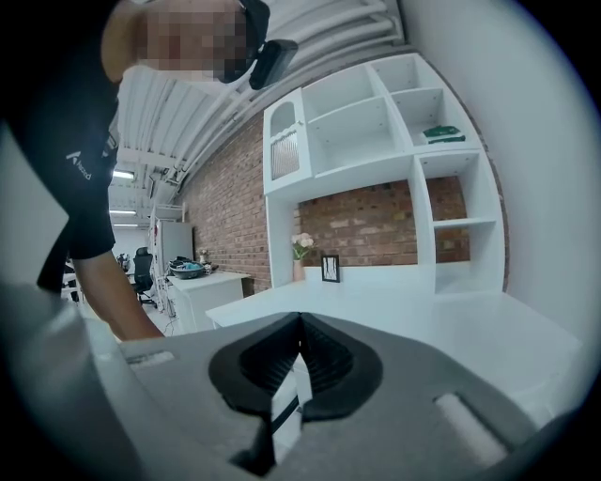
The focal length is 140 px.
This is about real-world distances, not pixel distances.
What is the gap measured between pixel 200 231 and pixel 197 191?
0.876 m

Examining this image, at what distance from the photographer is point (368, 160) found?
20.20 inches

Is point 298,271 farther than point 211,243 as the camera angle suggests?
No

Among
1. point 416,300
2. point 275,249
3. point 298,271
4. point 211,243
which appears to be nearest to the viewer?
point 416,300

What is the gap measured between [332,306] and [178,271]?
1.463m

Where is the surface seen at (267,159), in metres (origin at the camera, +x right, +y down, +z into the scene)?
(-0.198, -0.486, 0.803)

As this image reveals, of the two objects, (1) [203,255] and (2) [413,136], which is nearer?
(2) [413,136]

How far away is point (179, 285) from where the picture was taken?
0.963 meters

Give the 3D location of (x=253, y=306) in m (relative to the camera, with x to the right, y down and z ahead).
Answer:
(-0.194, 0.293, 0.547)

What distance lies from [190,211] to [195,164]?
1.007m

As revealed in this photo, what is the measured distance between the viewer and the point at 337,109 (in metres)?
0.585

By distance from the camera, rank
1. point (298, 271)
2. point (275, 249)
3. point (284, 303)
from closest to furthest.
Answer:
point (284, 303) < point (275, 249) < point (298, 271)

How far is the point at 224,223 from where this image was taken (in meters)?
1.764

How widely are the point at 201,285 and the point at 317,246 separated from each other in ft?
3.278

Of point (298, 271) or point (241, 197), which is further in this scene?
point (241, 197)

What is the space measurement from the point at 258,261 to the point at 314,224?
2.347ft

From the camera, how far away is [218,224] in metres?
1.863

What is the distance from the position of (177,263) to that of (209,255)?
25.09 inches

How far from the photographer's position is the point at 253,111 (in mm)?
1482

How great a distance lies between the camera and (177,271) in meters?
1.126

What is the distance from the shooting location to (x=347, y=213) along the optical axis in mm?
887

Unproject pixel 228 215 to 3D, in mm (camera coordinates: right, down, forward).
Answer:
(-914, -283, 1716)

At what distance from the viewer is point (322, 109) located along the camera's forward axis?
2.838ft
